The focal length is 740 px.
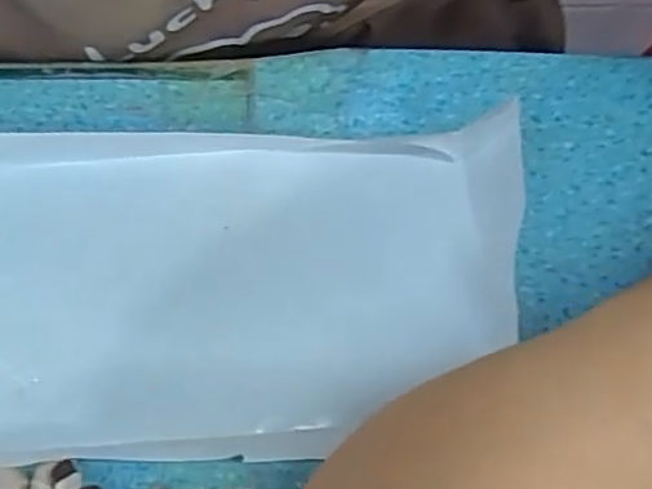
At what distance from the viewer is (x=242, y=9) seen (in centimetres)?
26.9

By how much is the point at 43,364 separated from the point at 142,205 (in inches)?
2.22

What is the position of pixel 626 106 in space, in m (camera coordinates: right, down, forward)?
(0.102, -0.048, 0.269)

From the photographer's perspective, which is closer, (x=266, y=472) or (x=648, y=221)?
(x=266, y=472)

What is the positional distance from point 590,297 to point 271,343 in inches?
3.87

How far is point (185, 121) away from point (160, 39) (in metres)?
0.036

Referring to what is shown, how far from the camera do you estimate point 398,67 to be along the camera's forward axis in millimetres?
263

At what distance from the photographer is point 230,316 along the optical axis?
0.217 metres

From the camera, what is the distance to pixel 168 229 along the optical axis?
0.224m

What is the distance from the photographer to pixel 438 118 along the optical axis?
0.844 ft

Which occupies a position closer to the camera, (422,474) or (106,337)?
(422,474)

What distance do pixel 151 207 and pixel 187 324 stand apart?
0.040 m

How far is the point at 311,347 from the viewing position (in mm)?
215

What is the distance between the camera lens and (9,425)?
198 millimetres

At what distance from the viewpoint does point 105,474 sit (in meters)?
0.197

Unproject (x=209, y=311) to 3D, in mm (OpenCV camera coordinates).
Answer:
(-35, 20, 216)

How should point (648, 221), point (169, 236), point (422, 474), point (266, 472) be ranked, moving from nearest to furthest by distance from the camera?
point (422, 474) → point (266, 472) → point (169, 236) → point (648, 221)

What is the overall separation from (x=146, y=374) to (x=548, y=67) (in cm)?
17.4

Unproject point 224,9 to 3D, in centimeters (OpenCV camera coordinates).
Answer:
(-3.7, -8.5, 26.6)

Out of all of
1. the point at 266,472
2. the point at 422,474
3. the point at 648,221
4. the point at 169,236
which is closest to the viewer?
the point at 422,474

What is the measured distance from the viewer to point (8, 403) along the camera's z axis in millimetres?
200

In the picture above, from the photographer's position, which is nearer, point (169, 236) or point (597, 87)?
point (169, 236)

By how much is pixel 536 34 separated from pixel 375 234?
0.798 ft
